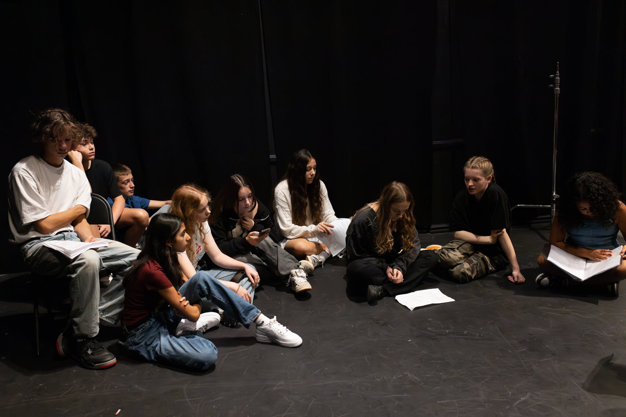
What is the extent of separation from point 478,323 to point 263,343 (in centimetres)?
124

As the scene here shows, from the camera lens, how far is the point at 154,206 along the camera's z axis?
12.4 feet

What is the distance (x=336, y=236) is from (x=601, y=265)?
5.97ft

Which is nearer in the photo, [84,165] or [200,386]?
[200,386]

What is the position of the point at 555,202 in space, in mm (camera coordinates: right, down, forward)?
(1816, -47, 3438)

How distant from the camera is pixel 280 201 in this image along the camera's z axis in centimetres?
369

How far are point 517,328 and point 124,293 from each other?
86.9 inches

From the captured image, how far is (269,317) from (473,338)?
121 cm

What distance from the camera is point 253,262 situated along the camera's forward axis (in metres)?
3.33

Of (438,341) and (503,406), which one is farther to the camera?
(438,341)

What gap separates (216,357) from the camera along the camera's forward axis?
2.35 m

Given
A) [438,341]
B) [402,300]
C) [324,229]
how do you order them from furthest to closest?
[324,229], [402,300], [438,341]

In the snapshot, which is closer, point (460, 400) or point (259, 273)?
point (460, 400)

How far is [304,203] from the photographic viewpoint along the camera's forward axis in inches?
147

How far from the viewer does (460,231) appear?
342 centimetres

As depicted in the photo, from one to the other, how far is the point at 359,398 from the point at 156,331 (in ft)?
3.65

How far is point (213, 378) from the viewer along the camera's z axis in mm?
2254

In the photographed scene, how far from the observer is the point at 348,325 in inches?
107

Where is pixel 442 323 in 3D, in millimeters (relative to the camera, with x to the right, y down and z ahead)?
(753, 671, 2674)

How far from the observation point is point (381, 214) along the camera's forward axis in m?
3.09

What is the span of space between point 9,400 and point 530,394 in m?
2.39

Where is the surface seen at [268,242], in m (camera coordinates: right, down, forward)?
(-0.32, 0.25, 3.33)

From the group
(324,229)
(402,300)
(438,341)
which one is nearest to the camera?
(438,341)
